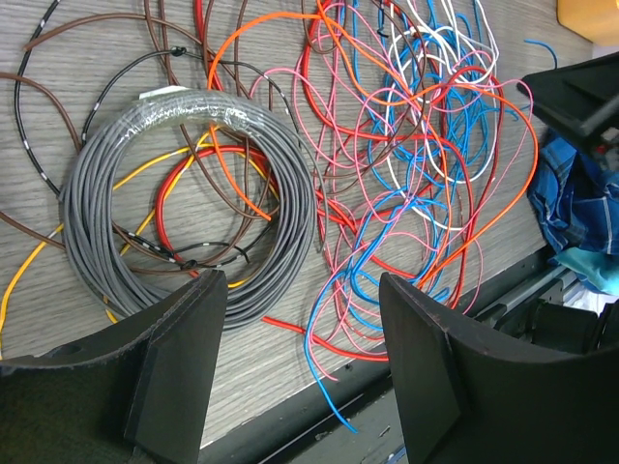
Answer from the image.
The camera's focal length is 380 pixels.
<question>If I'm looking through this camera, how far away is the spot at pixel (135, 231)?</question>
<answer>169 mm.</answer>
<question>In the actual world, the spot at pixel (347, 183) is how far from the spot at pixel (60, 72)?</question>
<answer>165 mm.</answer>
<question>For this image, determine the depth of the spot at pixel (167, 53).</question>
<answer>170 mm.</answer>
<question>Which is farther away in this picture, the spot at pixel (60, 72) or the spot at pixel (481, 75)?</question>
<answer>The spot at pixel (481, 75).</answer>
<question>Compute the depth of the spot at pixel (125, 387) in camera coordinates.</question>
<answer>66 mm.</answer>
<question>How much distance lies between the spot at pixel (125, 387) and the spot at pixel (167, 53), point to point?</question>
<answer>154 mm.</answer>
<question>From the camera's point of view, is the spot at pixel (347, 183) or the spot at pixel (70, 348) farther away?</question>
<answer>The spot at pixel (347, 183).</answer>
